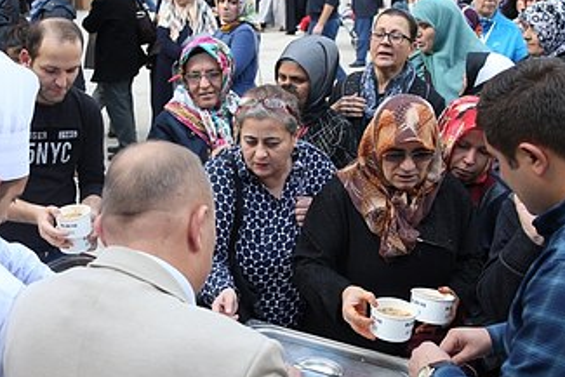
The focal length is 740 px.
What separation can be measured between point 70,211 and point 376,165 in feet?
3.62

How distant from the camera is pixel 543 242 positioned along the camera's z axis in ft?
7.51

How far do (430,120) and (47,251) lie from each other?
179cm

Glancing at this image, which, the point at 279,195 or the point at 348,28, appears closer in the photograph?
the point at 279,195

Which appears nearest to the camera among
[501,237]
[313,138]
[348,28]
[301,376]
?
[301,376]

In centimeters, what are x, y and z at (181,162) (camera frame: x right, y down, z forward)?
(-19, -5, 142)

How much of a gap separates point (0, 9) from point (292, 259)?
650 centimetres

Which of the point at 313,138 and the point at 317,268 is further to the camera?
the point at 313,138

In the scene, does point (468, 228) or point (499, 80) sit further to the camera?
point (468, 228)

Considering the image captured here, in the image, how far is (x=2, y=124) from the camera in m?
1.67

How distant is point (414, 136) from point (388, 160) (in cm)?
12

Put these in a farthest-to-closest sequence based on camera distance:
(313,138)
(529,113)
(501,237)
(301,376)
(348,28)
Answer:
(348,28)
(313,138)
(501,237)
(301,376)
(529,113)

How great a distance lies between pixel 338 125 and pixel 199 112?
2.43ft

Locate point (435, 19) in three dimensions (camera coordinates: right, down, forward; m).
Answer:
(0.90, -1.02, 4.77)

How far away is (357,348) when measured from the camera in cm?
233

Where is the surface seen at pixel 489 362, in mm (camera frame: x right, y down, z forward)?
(585, 504, 2251)

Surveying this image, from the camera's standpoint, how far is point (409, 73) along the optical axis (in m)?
4.38

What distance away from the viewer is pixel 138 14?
23.2ft

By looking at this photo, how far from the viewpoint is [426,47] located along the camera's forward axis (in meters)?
4.81

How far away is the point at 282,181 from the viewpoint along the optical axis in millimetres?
2912

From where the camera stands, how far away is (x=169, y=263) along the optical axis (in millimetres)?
1379

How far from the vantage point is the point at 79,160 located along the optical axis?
3.37 meters

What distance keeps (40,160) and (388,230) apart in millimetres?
1578
